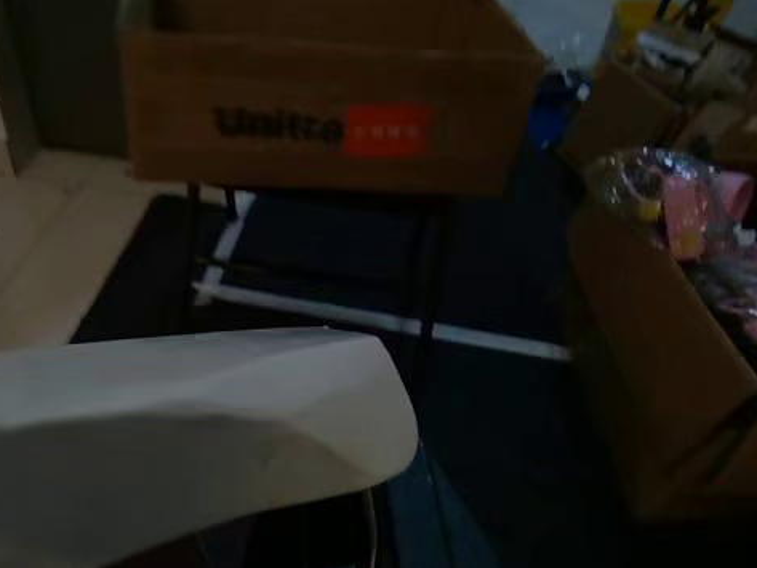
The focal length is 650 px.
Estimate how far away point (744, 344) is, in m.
0.765
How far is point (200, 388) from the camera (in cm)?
7.0
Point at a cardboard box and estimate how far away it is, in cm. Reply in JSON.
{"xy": [708, 439], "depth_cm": 79.7}
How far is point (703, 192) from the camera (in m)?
0.908
